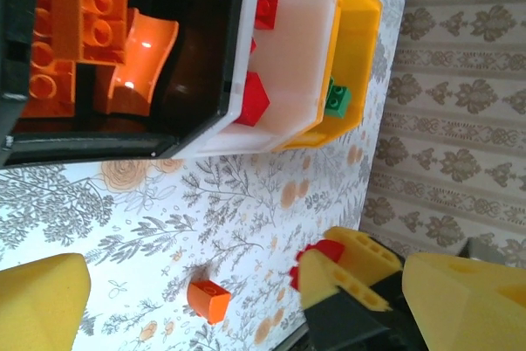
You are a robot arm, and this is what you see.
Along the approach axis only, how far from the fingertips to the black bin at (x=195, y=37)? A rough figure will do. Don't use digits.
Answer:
One hundred sixty millimetres.
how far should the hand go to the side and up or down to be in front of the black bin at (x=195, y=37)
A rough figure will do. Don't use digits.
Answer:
Thirty-eight millimetres to the left, then thirty-seven millimetres up.
